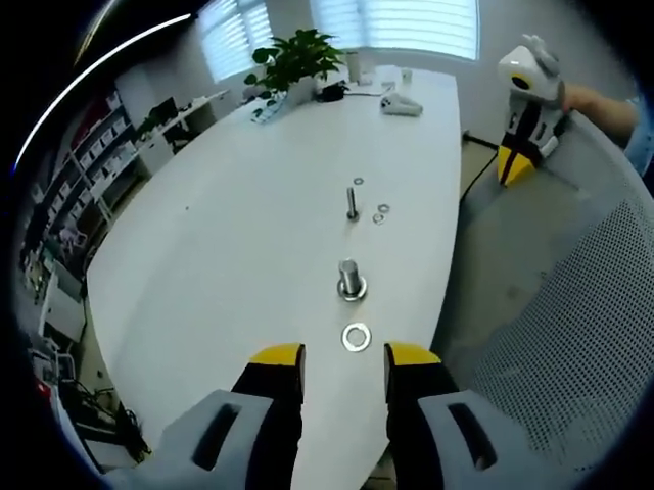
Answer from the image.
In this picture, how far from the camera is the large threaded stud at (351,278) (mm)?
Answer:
About 232 millimetres from the camera.
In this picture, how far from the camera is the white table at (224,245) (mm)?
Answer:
About 357 millimetres from the camera.
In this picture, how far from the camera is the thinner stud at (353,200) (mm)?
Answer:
About 315 millimetres from the camera.
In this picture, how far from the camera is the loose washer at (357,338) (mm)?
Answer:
About 242 millimetres from the camera.
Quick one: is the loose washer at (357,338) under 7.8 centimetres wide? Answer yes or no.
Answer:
yes
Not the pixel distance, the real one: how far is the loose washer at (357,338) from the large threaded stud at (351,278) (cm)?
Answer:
My estimate is 7.7 centimetres.
